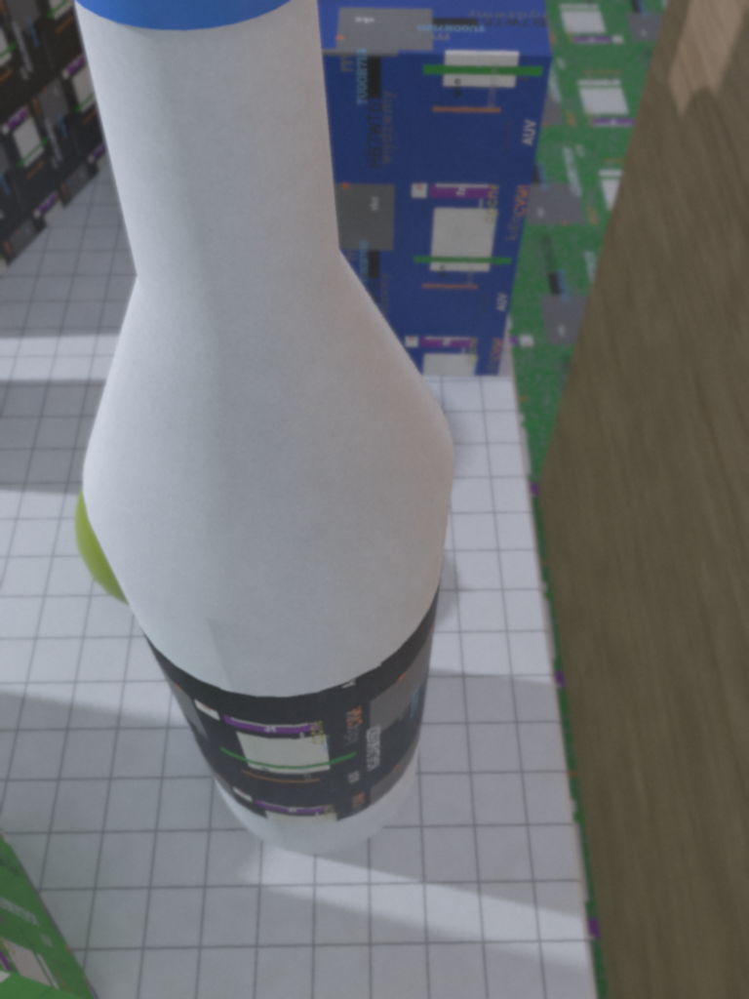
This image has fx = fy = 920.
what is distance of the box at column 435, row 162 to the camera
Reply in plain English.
The depth of the box at column 435, row 162 is 34.4 cm.
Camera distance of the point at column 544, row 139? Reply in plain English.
From the lens, the point at column 544, row 139 is about 188.7 cm away.
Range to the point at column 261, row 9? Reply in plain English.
The point at column 261, row 9 sits 10.0 cm from the camera.
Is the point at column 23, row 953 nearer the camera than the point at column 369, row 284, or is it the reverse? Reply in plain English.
Of the point at column 369, row 284 and the point at column 23, row 953, the one nearer the lens is the point at column 23, row 953.
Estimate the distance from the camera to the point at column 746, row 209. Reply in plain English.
The range from the camera to the point at column 746, row 209 is 63.3 cm.
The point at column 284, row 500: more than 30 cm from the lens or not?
No
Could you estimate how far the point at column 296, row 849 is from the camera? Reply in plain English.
The distance from the camera to the point at column 296, row 849 is 31.8 cm.
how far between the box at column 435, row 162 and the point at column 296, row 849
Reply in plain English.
The straight-line distance between the box at column 435, row 162 and the point at column 296, row 849 is 25.4 cm.
